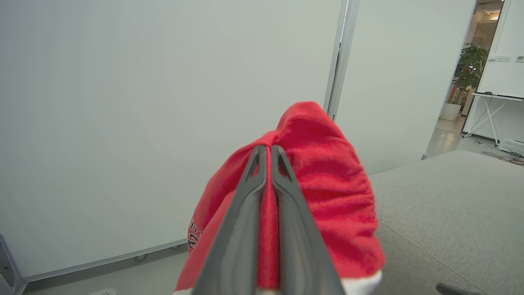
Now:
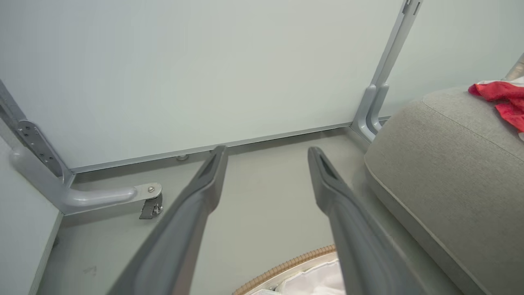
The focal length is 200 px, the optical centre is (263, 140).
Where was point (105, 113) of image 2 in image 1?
[70, 221]
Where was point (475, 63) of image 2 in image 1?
[394, 146]
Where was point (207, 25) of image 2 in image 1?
[170, 146]
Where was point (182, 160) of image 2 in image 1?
[140, 260]
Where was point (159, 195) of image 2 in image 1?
out of view
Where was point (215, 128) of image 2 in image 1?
[175, 225]
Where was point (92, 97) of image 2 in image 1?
[61, 208]
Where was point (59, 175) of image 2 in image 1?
[12, 285]
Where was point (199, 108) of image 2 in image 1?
[160, 209]
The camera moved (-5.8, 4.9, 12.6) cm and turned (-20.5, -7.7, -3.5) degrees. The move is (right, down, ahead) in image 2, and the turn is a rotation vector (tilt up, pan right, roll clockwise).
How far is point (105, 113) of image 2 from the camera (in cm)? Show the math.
Match in image 1: (70, 221)
Lens distortion: too large to triangulate
Depth by eye ~ 45.1 cm
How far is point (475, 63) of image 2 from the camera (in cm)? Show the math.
Match in image 1: (394, 146)
Lens distortion: too large to triangulate
Depth by eye ~ 86.7 cm
